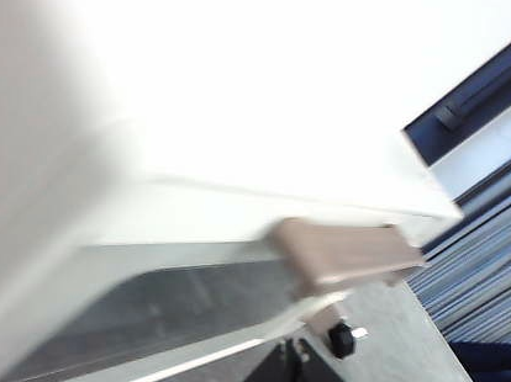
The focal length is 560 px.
For the fingertips to be even with the bar handle at pixel (340, 255), the arm must advance 9.5 centimetres.
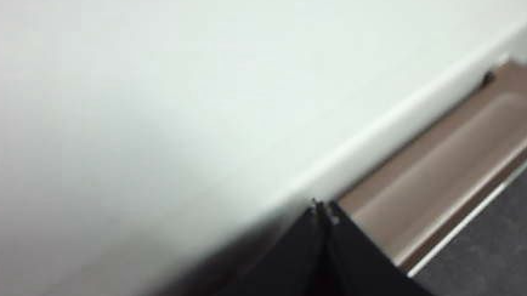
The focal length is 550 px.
For the fingertips to be even with the handle, the arm must advance 4.3 centimetres.
